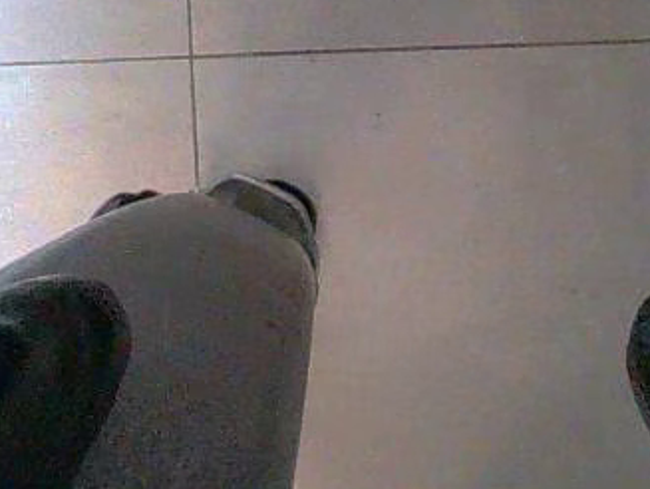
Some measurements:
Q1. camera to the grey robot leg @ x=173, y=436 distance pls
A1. 0.118 meters

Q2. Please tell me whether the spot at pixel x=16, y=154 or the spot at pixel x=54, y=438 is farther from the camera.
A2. the spot at pixel x=16, y=154

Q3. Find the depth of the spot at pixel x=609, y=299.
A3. 0.622 meters

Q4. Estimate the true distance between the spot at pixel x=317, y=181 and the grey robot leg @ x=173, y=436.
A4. 0.490 meters

